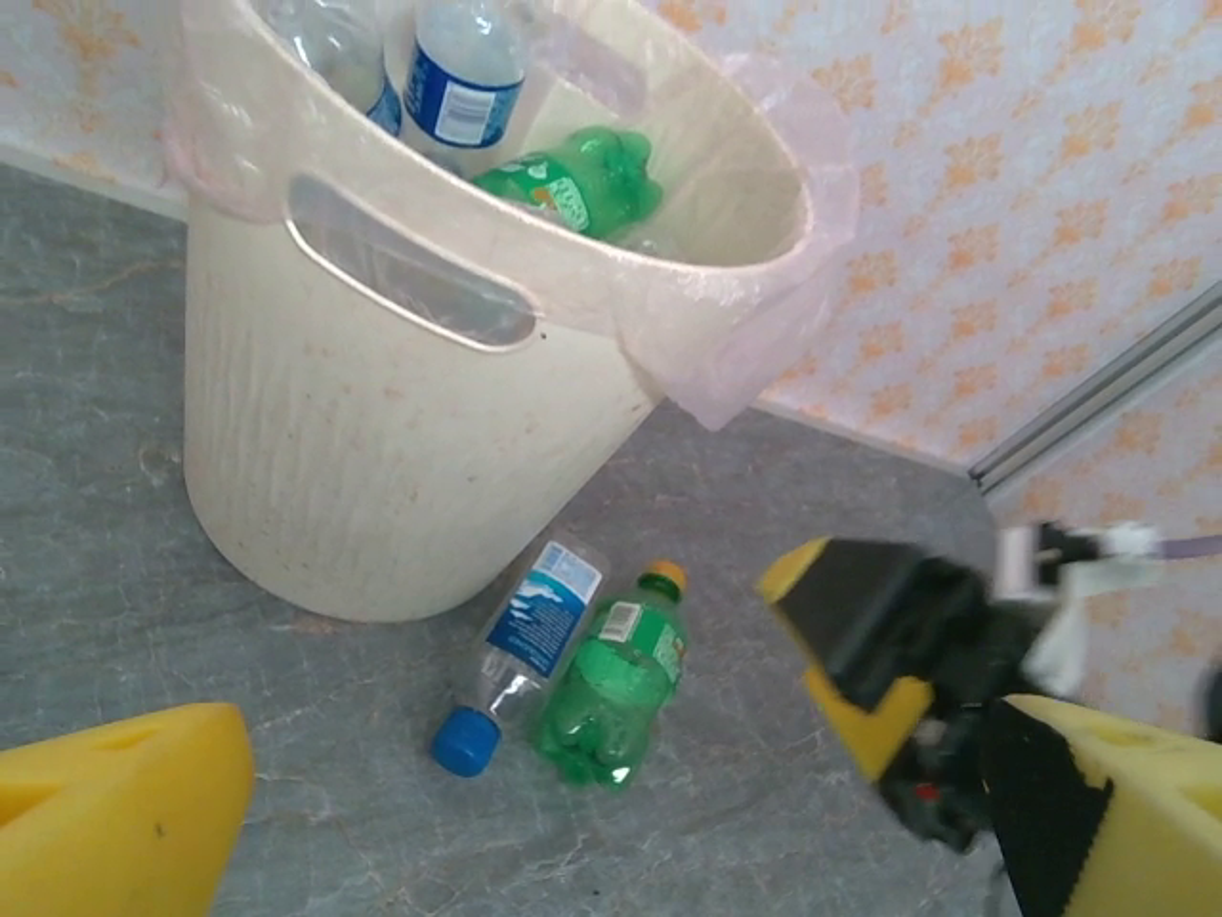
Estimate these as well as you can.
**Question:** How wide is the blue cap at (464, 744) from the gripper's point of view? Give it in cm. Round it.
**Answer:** 3 centimeters.

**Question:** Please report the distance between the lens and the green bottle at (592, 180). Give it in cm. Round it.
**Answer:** 38 centimeters.

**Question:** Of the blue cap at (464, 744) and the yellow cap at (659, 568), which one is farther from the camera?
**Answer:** The yellow cap.

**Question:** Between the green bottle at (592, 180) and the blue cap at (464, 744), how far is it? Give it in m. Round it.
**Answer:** 0.29 meters.

